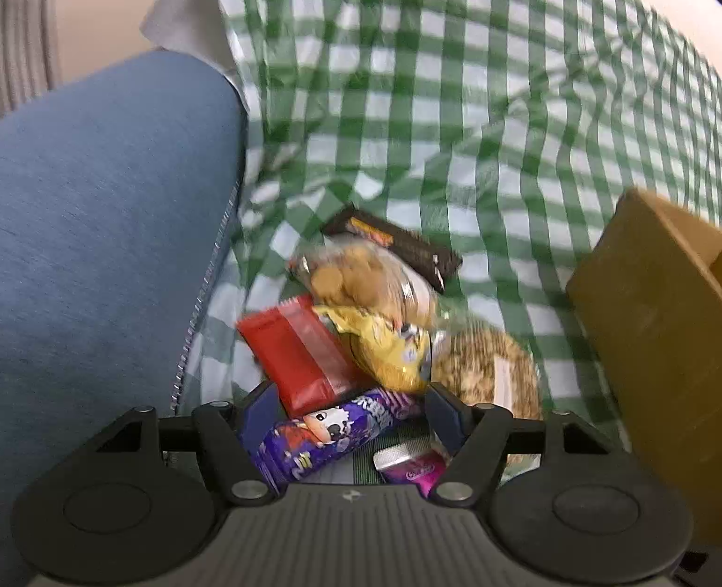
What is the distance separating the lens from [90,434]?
75 millimetres

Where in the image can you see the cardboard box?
(654, 319)

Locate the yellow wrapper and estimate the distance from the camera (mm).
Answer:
(387, 347), 169 mm

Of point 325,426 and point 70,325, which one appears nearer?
point 70,325

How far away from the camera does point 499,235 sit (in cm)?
32.9

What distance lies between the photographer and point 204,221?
0.20m

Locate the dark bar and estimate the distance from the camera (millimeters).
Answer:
(401, 246), 291 millimeters

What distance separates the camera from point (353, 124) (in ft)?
1.21

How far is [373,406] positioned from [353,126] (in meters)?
0.32

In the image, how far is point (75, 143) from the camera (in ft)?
0.33

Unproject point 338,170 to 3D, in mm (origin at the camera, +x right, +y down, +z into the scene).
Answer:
(-25, -138, 373)

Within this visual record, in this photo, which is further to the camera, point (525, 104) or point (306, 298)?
point (525, 104)

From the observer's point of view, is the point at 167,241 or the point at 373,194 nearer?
the point at 167,241

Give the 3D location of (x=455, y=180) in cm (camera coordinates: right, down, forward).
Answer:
(9.8, -11.9, 34.3)

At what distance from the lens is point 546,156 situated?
35.7 cm

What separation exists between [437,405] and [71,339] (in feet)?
0.40

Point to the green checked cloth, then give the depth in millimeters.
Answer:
(457, 108), 370 millimeters

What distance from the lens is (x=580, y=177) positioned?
14.58 inches

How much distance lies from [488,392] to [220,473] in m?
0.14

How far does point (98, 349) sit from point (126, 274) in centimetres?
3.4

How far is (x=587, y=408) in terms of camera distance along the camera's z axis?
21.8 centimetres

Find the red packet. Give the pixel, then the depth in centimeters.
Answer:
[301,354], 20.8 centimeters

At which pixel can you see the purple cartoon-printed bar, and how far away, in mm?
(326,431), 147 mm
